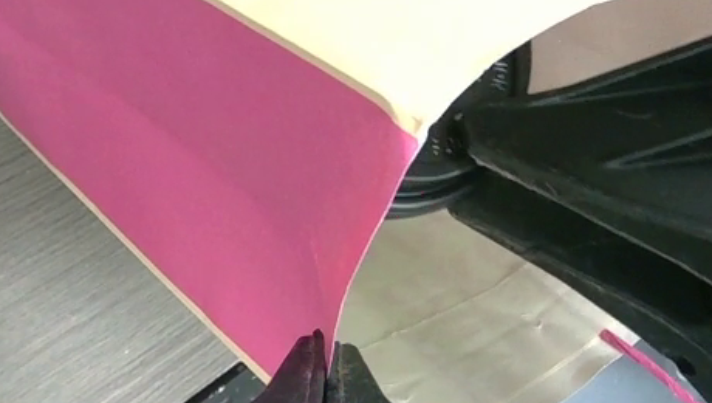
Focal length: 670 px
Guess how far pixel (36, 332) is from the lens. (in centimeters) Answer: approx. 32.9 centimeters
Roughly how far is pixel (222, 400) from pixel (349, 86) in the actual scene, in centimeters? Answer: approx. 33.4 centimeters
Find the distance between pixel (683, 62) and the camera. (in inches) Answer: approx. 6.7 inches
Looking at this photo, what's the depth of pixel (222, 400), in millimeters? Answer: approx. 398 millimeters
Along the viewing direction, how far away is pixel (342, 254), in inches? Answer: approx. 4.7 inches
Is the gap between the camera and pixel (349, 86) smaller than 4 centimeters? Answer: no
